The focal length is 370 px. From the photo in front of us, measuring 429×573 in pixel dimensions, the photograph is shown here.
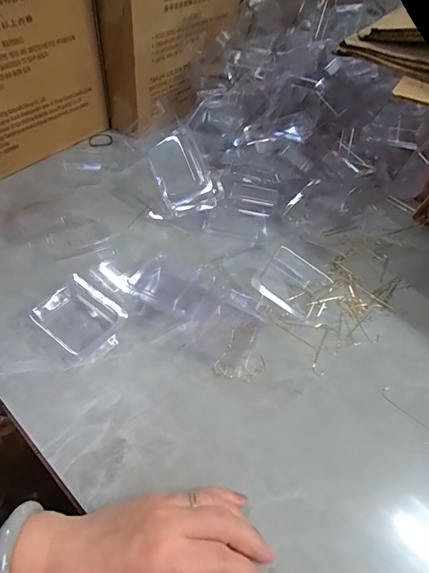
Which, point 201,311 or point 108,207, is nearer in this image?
point 201,311

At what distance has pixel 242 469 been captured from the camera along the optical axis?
0.316m

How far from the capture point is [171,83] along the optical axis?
24.94 inches

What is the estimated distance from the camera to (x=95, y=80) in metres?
0.580

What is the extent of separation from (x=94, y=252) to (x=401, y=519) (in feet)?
1.321

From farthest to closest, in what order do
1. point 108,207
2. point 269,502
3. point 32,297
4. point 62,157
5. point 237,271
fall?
point 62,157
point 108,207
point 237,271
point 32,297
point 269,502

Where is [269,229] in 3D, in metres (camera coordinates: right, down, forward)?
(0.073, -0.079, 0.510)

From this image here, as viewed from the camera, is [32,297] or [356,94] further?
[356,94]

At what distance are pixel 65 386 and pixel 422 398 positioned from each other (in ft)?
1.132

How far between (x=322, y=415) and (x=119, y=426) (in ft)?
0.612

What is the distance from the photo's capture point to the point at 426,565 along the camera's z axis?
28.6cm

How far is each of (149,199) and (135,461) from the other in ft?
1.156

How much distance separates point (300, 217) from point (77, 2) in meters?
0.432

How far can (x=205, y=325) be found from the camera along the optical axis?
1.329ft

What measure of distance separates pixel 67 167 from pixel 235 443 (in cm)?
48.1

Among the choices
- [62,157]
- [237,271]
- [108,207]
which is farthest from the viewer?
[62,157]

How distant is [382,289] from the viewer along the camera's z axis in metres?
0.466

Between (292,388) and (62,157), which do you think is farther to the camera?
(62,157)

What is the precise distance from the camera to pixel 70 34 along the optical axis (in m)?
0.506

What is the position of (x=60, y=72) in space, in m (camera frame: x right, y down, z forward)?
(-0.233, -0.321, 0.528)

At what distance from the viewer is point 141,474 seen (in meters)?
0.304

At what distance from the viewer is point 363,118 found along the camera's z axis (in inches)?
24.78

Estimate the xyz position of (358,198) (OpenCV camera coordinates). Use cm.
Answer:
(21.5, -13.5, 57.4)
